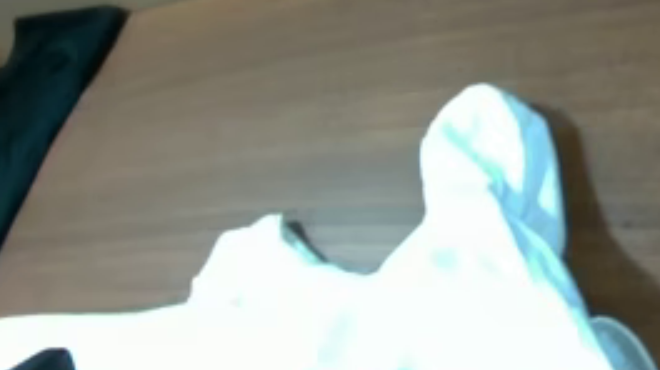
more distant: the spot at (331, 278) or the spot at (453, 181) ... spot at (331, 278)
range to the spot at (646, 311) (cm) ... 36
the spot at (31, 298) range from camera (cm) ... 72
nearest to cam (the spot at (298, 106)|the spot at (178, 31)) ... spot at (298, 106)
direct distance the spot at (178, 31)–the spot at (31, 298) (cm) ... 26
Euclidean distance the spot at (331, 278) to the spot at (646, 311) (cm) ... 19
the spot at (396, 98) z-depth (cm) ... 53
